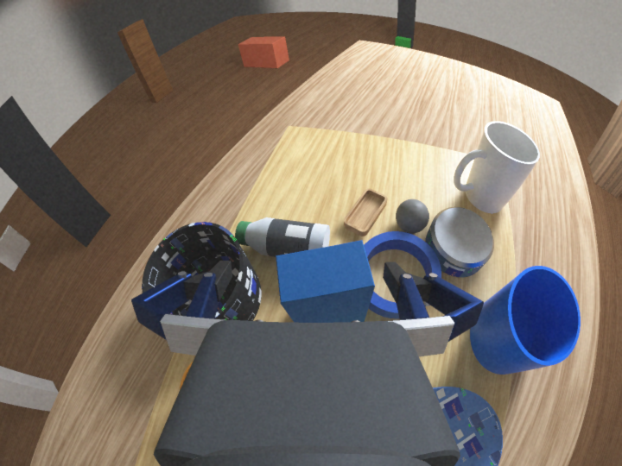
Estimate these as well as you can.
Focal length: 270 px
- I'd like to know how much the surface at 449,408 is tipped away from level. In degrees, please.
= 22
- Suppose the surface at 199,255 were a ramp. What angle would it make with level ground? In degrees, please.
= 87
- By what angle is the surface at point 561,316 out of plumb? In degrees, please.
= 0
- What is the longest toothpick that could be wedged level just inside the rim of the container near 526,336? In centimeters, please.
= 9.0
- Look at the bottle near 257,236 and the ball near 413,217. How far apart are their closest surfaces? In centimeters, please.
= 8.3
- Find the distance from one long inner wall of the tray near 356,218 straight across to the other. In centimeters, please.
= 2.8
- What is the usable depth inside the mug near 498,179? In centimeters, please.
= 10.3
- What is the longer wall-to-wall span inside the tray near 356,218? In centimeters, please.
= 6.1
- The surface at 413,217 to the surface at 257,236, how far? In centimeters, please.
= 18.1
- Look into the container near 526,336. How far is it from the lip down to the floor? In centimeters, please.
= 8.4
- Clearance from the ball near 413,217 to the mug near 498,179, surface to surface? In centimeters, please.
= 5.5
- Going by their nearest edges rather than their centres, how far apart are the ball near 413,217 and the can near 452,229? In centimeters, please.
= 0.4
